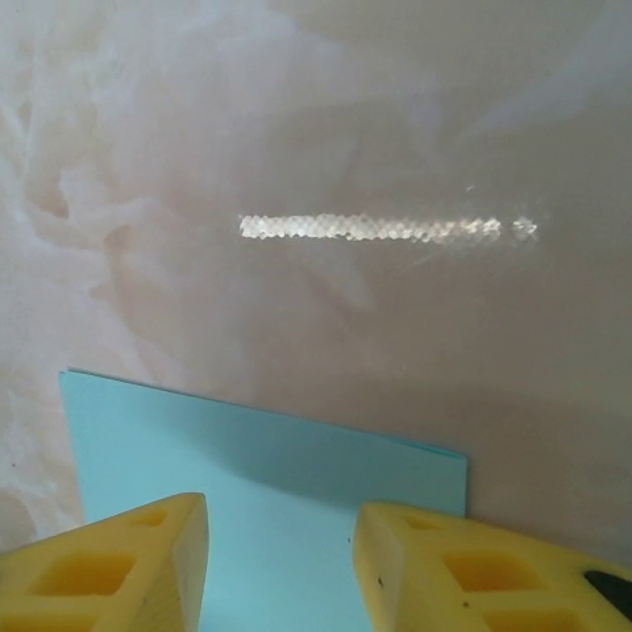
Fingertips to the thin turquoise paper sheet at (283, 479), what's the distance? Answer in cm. Close to 0.8 centimeters.
